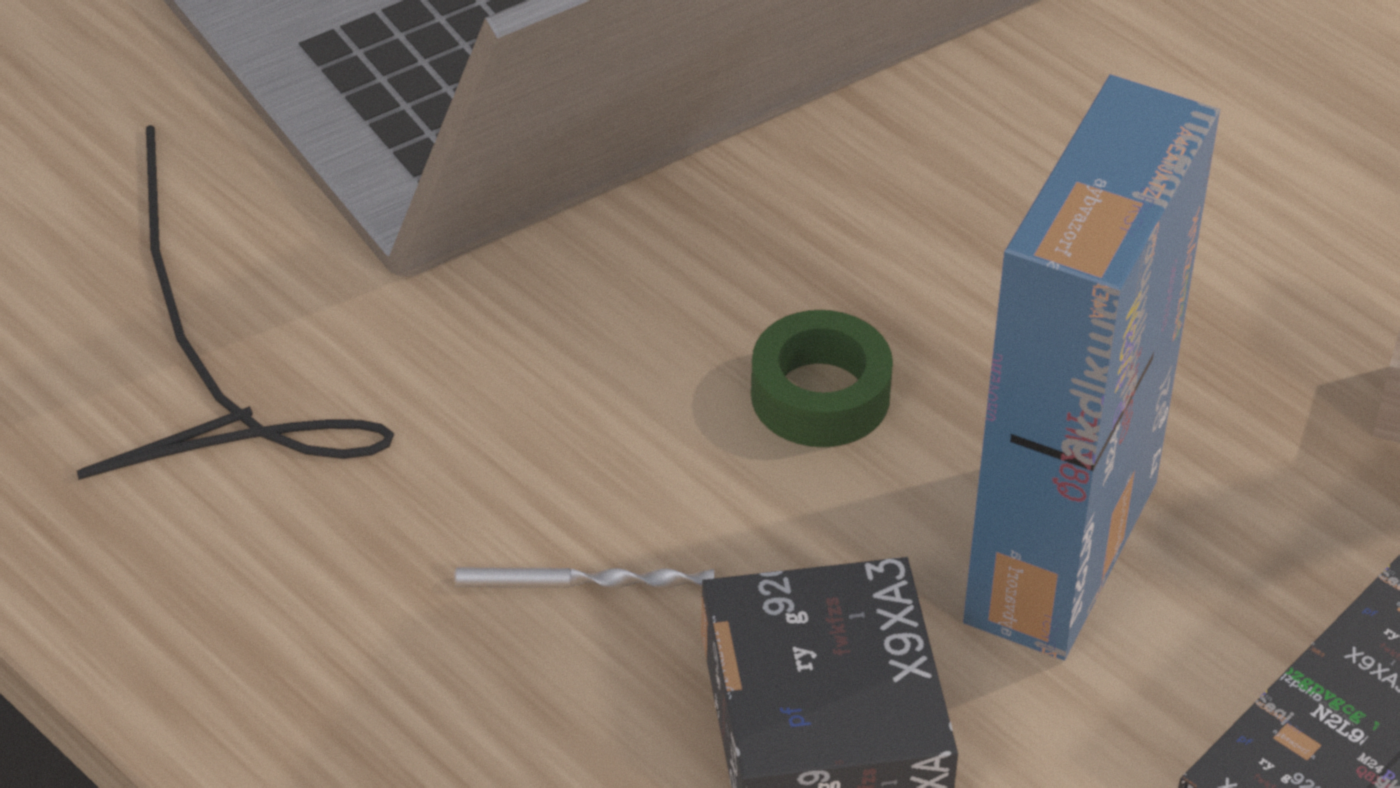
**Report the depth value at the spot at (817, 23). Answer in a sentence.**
The z-distance from the camera to the spot at (817, 23) is 123.0 cm.

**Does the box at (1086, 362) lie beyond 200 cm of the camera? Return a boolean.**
False

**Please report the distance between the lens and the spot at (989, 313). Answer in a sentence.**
Measured from the camera, the spot at (989, 313) is 123.8 cm away.

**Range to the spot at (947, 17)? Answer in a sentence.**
The spot at (947, 17) sits 131.5 cm from the camera.

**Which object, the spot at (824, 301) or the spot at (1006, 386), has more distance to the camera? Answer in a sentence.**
Comparing how far the spot at (824, 301) and the spot at (1006, 386) are from the camera, the farther is the spot at (824, 301).

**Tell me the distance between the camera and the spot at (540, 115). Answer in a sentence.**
The spot at (540, 115) sits 115.6 cm from the camera.

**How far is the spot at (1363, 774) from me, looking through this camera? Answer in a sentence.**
The distance between the camera and the spot at (1363, 774) comes out to 106.0 cm.

